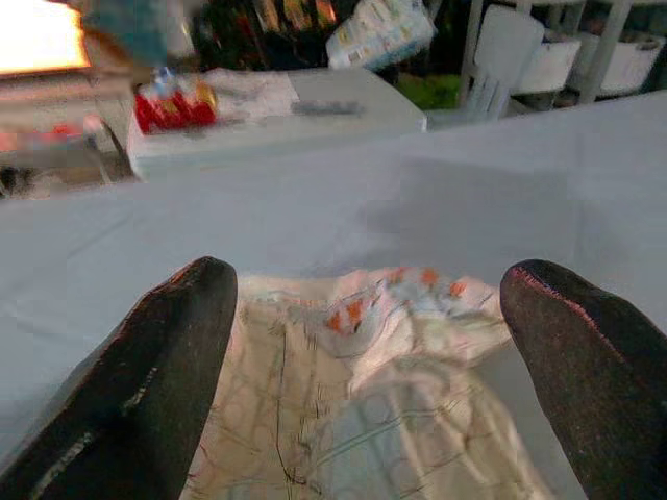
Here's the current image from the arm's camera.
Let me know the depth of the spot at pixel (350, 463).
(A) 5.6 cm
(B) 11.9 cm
(B)

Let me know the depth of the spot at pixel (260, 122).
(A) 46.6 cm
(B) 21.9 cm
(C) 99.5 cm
(C)

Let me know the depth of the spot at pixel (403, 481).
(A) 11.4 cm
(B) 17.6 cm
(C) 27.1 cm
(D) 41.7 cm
(A)

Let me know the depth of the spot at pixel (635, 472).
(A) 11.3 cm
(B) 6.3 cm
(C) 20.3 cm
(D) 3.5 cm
(B)

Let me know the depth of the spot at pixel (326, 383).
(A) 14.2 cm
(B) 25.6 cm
(A)

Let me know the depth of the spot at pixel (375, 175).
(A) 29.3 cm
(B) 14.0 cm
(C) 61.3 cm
(A)

